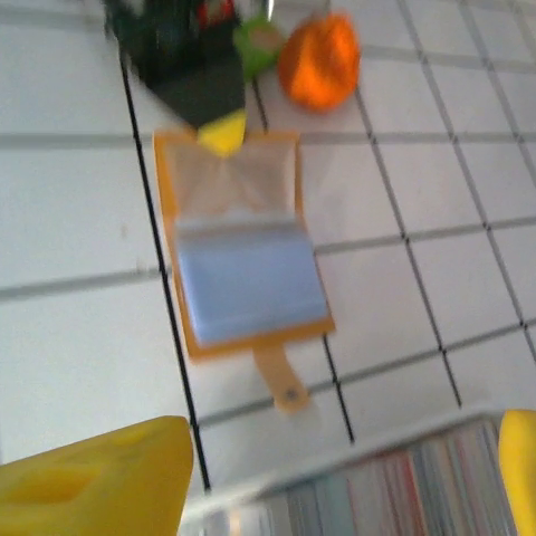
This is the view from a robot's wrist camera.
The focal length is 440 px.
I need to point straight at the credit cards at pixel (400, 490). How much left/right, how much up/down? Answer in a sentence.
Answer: You'd go 4 cm right and 15 cm down.
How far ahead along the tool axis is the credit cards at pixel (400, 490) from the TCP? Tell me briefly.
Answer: Something like 10 cm.
